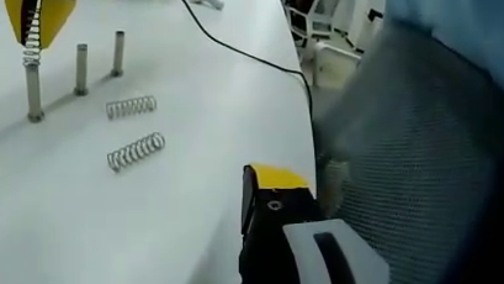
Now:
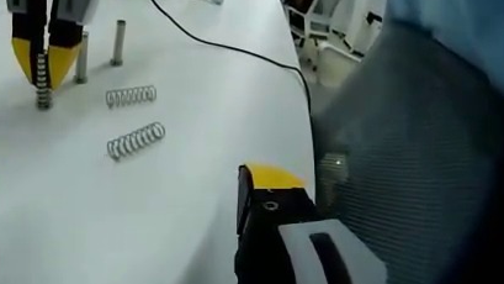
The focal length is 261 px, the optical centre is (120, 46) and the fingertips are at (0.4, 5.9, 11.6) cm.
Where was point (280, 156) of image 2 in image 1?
[282, 158]
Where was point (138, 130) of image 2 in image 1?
[138, 141]
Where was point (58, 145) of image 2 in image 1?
[57, 155]
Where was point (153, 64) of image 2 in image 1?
[153, 74]
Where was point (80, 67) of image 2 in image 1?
[80, 77]
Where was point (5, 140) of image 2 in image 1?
[5, 150]
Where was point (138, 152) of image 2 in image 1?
[138, 163]
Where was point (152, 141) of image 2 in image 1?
[152, 151]
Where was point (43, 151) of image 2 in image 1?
[42, 160]
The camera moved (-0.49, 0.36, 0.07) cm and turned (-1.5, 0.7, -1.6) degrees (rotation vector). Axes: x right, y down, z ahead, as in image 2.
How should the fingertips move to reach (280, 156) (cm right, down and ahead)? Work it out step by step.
Match in image 1: (282, 158)
Lens distortion: too large to triangulate
Depth ≈ 19.9 cm
Right of the camera ≈ 15.3 cm
Down from the camera ≈ 10.5 cm
Offset = (right, down, depth) - fingertips = (15.3, 10.5, 19.9) - (0.4, 5.9, 11.6) = (14.9, 4.6, 8.3) cm
Would closing now pinch that exact spot? no
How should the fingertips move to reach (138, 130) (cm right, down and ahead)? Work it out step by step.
Match in image 1: (138, 141)
Lens distortion: small
Corrected for the turn = (138, 141) rotated by (1.5, -0.7, 1.6) degrees = (132, 134)
Disparity in x = 132 - 138 = -6 px, too small to triangulate
Depth ≈ 21.4 cm
Right of the camera ≈ 1.6 cm
Down from the camera ≈ 7.1 cm
Offset = (right, down, depth) - fingertips = (1.6, 7.1, 21.4) - (0.4, 5.9, 11.6) = (1.2, 1.2, 9.8) cm
Would closing now pinch that exact spot? no
